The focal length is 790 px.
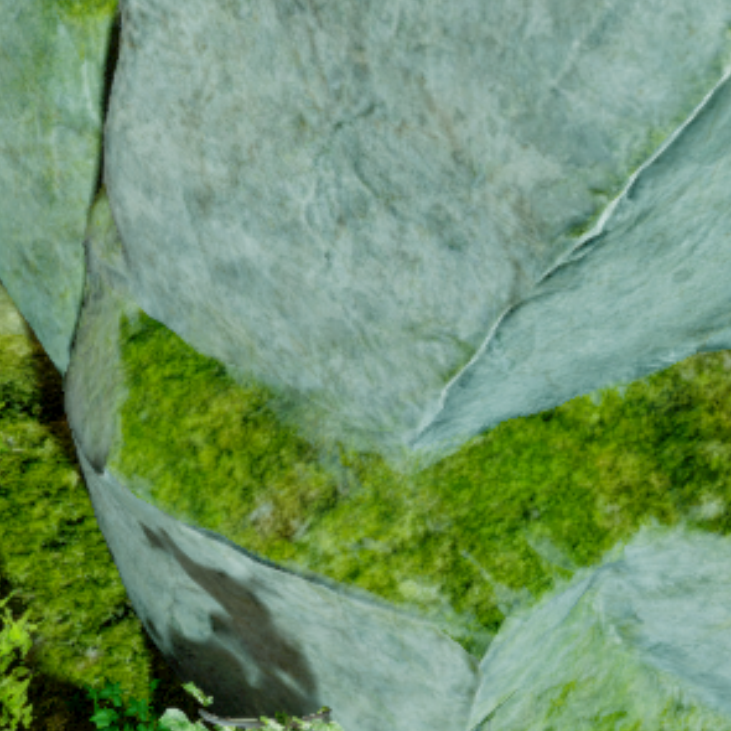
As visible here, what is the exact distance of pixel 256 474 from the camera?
3.39 m

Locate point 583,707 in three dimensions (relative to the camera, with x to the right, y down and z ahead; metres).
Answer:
(1.03, 1.62, 3.45)

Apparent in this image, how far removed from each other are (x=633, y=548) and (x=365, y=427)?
119 cm

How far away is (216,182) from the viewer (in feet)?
10.6

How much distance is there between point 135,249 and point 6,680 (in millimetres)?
2189

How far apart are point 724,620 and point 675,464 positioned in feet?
2.47

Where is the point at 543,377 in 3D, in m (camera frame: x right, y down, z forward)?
(0.69, 0.06, 3.01)

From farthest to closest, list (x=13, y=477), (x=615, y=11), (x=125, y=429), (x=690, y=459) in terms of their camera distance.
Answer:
(x=13, y=477) → (x=125, y=429) → (x=690, y=459) → (x=615, y=11)

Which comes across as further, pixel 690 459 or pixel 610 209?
pixel 690 459

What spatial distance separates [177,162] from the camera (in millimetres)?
3344

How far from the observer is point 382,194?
274 cm

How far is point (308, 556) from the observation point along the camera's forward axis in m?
3.18

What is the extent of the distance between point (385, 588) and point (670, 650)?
1434 mm

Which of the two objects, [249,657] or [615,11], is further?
[249,657]

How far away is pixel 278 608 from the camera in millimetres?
3471

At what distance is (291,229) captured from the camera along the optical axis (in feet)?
10.1

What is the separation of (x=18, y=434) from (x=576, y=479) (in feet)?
12.0

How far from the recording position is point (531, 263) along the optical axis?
241 cm

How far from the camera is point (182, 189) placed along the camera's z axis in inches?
134

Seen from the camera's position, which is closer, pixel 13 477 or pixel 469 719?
pixel 469 719

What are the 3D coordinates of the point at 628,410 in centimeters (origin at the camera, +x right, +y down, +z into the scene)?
(109, 20, 321)

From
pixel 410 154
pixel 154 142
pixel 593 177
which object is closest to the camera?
pixel 593 177

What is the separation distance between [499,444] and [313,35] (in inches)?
61.1
